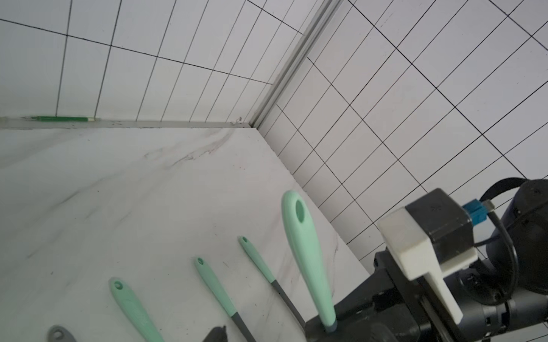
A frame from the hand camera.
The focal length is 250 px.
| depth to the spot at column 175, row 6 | 0.473 m. |
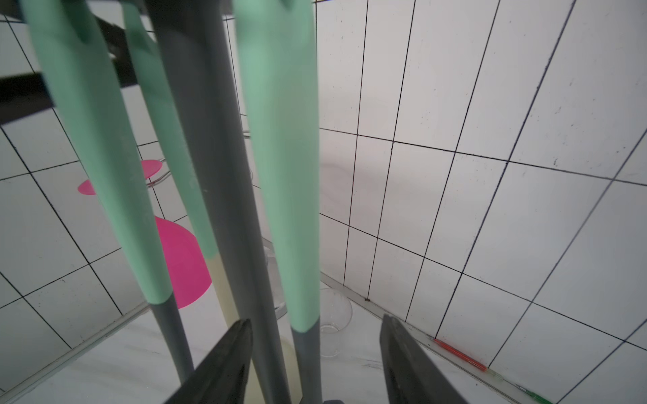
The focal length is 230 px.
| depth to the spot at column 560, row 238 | 0.244 m. |
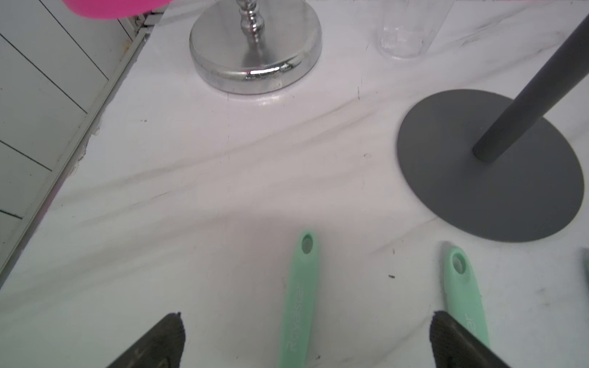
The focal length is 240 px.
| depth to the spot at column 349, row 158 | 0.201 m. |
